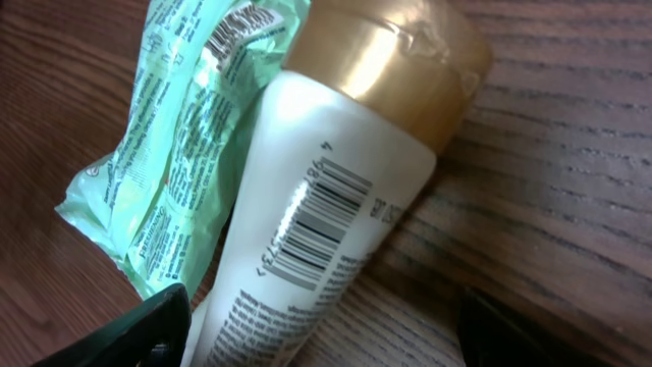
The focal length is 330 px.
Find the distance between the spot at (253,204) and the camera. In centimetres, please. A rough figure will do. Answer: It's roughly 8 cm from the lens.
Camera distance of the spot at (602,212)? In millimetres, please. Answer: The depth is 85 mm.
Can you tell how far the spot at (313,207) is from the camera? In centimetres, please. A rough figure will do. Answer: I'd say 7 cm.
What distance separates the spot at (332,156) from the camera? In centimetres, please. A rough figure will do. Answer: 7 cm.
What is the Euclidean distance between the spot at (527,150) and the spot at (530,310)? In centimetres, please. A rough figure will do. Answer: About 4 cm apart.
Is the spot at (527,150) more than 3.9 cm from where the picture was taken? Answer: yes
